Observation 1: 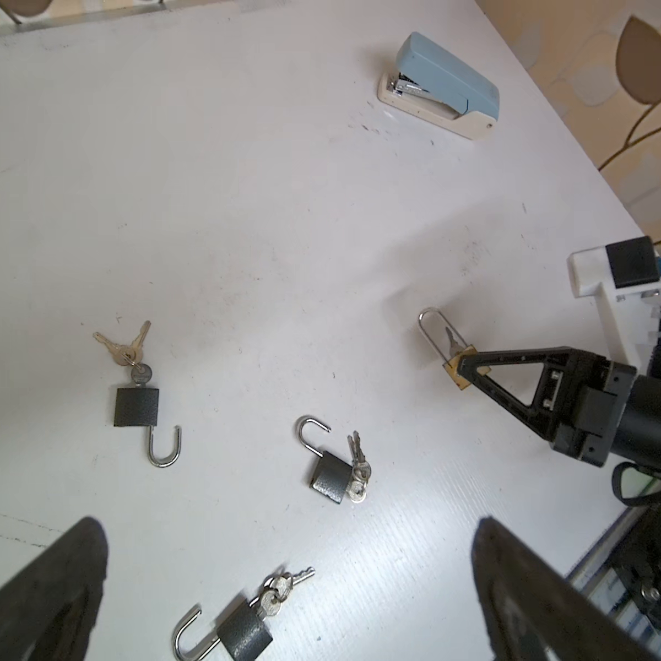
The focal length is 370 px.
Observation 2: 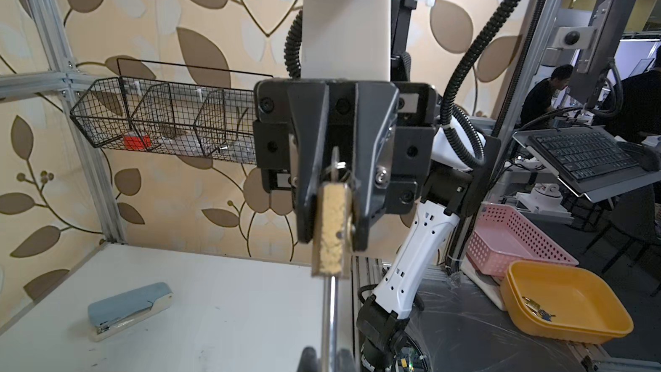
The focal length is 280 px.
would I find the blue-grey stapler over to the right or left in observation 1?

right

